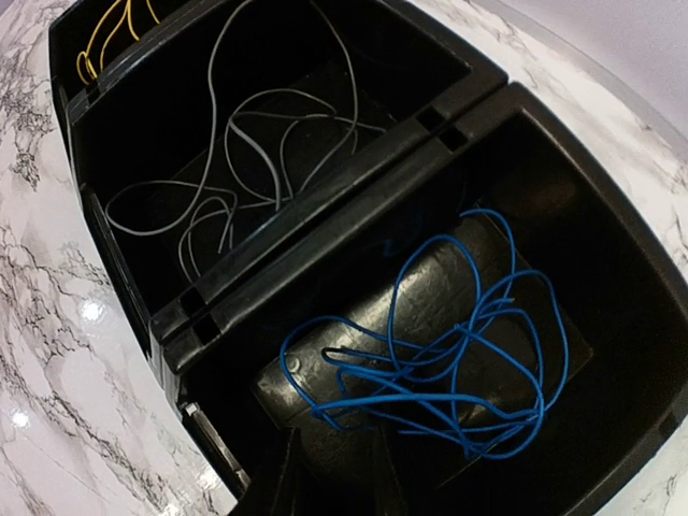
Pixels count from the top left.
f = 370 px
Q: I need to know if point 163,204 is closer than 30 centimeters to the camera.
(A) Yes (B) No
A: A
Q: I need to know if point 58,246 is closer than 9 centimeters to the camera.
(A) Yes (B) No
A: B
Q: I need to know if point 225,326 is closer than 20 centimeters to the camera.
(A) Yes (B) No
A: A
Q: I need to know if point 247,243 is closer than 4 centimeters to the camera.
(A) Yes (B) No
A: B
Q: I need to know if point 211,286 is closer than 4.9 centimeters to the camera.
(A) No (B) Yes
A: A
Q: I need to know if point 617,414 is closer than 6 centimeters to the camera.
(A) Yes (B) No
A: B
